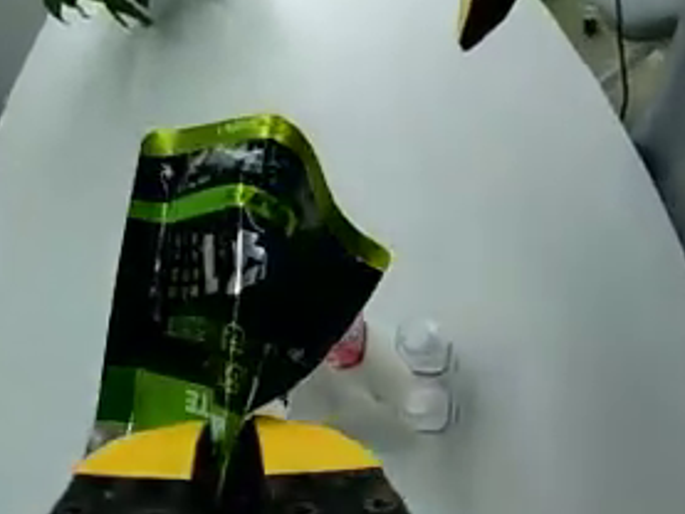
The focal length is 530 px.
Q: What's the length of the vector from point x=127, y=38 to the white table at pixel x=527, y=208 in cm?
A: Roughly 90.6 centimetres
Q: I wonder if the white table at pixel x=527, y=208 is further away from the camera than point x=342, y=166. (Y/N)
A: N
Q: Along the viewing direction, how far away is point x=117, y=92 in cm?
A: Roughly 86.9 centimetres
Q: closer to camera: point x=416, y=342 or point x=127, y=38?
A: Point x=416, y=342
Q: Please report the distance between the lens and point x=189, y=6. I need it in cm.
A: Roughly 91.6 centimetres
